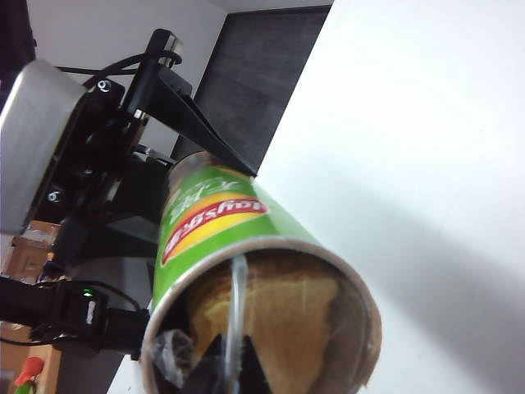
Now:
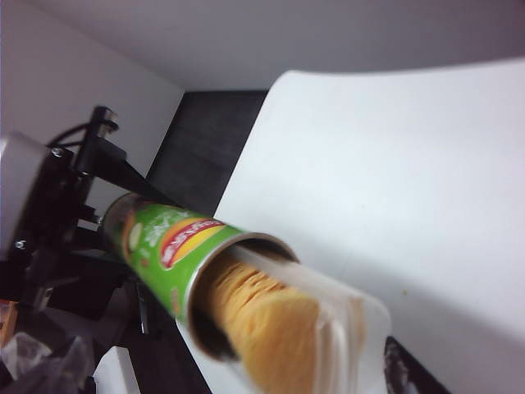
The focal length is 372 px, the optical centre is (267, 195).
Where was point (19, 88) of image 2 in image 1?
[61, 14]
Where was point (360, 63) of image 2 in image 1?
out of view
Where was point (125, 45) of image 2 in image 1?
out of view
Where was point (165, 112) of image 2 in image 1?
[207, 36]
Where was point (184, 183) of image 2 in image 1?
[229, 114]
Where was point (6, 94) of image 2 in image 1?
[50, 21]
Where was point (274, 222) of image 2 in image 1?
[344, 156]
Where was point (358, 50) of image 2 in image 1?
out of view
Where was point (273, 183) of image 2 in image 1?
[343, 109]
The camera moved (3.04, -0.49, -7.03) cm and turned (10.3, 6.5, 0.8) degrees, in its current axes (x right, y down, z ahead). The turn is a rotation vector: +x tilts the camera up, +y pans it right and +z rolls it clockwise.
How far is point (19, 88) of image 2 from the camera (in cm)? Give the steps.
In image 1: (61, 14)
Lens distortion: small
Without the rotation = (61, 14) rotated by (-10.3, -6.5, -0.8) degrees = (17, 84)
Disparity in y = 84 - 88 = -4 px, too small to triangulate
Depth ~ 272.6 cm
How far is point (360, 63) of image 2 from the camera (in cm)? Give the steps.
In image 1: out of view, so can't triangulate
Depth ~ 128.0 cm
